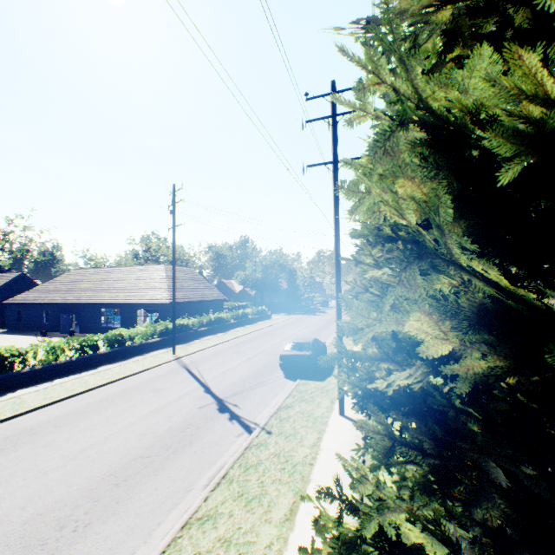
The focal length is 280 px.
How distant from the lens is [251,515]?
17.6 ft

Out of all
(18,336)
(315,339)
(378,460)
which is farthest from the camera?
(18,336)

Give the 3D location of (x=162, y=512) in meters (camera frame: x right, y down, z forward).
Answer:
(-2.33, 4.75, 5.62)

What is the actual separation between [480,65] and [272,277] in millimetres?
64107

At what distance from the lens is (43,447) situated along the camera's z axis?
26.4ft

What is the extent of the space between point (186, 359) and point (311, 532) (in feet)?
49.0

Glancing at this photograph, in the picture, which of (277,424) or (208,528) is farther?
(277,424)

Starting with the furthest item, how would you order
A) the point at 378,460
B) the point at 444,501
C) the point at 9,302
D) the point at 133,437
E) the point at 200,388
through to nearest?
the point at 9,302 → the point at 200,388 → the point at 133,437 → the point at 378,460 → the point at 444,501

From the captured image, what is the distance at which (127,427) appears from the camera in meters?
9.17

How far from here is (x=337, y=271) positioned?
9.79 metres

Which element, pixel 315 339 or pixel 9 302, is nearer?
pixel 315 339

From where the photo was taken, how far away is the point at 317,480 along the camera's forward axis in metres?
6.32

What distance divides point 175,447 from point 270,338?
58.8 feet

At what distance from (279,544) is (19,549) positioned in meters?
4.54

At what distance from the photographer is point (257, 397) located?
1158cm

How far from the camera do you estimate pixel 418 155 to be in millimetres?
1278

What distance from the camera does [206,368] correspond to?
634 inches

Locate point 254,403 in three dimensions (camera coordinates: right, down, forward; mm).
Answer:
(-908, 4984, 10961)

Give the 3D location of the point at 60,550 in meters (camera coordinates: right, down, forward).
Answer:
(-3.77, 4.73, 4.81)

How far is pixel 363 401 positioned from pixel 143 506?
204 inches

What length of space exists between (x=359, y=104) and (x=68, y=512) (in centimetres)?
848

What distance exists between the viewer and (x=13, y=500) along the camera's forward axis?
5.97 m

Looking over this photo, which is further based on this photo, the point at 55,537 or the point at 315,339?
the point at 315,339
